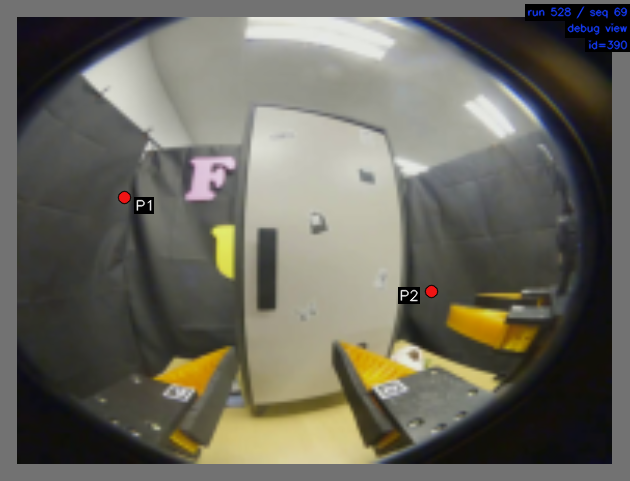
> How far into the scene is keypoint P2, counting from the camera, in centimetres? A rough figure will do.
about 102 centimetres
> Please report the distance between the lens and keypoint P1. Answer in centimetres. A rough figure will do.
about 80 centimetres
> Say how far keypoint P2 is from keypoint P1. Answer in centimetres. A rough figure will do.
about 205 centimetres
